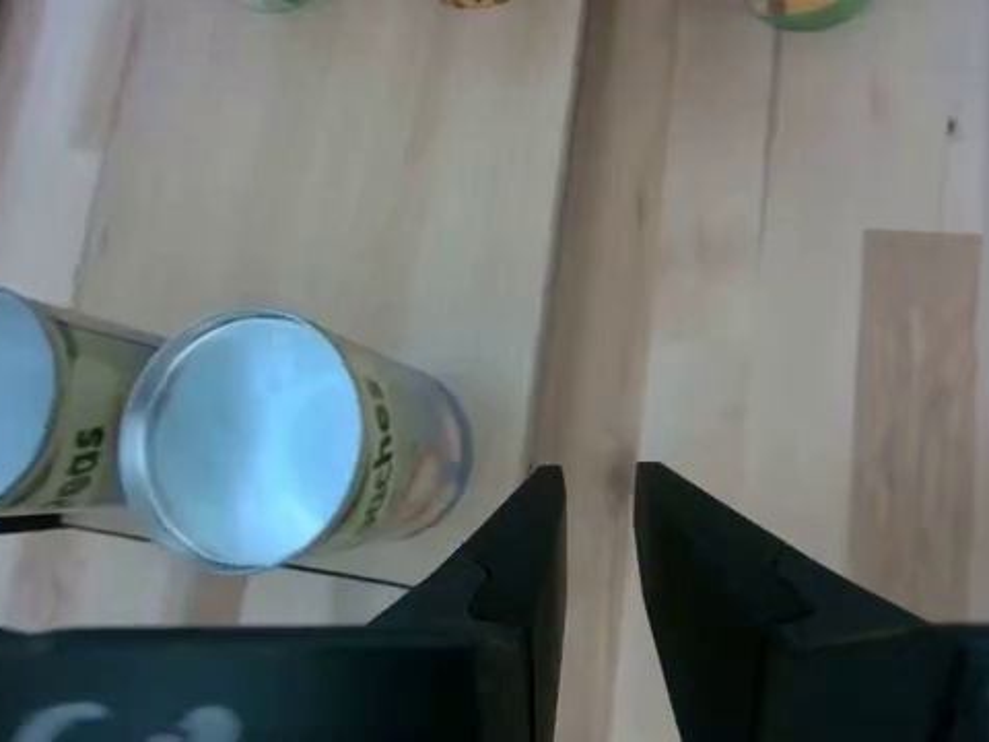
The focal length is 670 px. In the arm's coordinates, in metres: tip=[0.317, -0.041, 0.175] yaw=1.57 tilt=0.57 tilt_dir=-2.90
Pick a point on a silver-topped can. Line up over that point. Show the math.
Silver-topped can: at (1, 372)
Where the gripper would land: (628, 508)
Error right in the picture ≈ -0.170 m
Error up in the picture ≈ 0.037 m
Picture right, in the arm's axes = (cos(yaw), sin(yaw)) = (cos(1.57), sin(1.57)) = (0.001, 1.000)
Picture up, in the arm's axes = (-sin(yaw), cos(yaw)) = (-1.000, 0.001)
Move = error right × picture right + error up × picture up = -0.170 × (0.001, 1.000) + 0.037 × (-1.000, 0.001) = (-0.037, -0.170) m
Target = tip + move = (0.317, -0.041) + (-0.037, -0.170) = (0.280, -0.211) m
Length of the move = √((-0.037)² + (-0.170)²) = 0.174 m
Lined up before the move (within 0.02 m)? 0.174 ≥ 0.02, so no
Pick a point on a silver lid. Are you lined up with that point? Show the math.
Silver lid: at (237, 454)
Where the gripper would land: (628, 508)
Error right in the picture ≈ -0.095 m
Error up in the picture ≈ 0.012 m
Picture right, in the arm's axes = (cos(yaw), sin(yaw)) = (cos(1.57), sin(1.57)) = (0.001, 1.000)
Picture up, in the arm's axes = (-sin(yaw), cos(yaw)) = (-1.000, 0.001)
Move = error right × picture right + error up × picture up = -0.095 × (0.001, 1.000) + 0.012 × (-1.000, 0.001) = (-0.012, -0.095) m
Target = tip + move = (0.317, -0.041) + (-0.012, -0.095) = (0.305, -0.136) m
Length of the move = √((-0.012)² + (-0.095)²) = 0.096 m
Lined up (within 0.02 m)? 0.096 ≥ 0.02, so no
